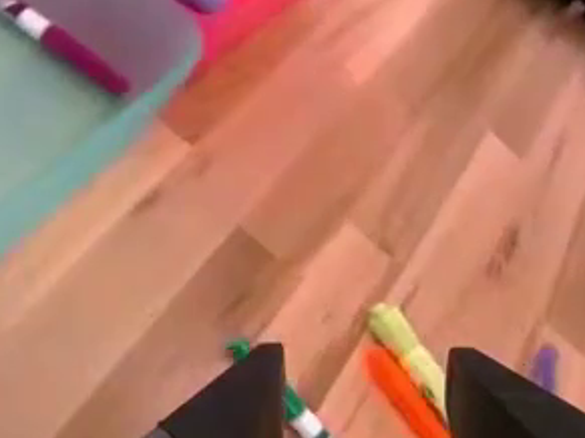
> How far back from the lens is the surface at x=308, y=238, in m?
0.354 meters
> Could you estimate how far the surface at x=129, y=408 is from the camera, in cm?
27.7 centimeters
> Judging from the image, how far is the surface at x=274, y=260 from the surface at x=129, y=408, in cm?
10.5 centimeters
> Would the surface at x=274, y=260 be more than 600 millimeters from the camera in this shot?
no
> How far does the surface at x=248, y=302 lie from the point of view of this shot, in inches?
12.7 inches
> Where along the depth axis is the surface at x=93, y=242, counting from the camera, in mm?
304 millimeters
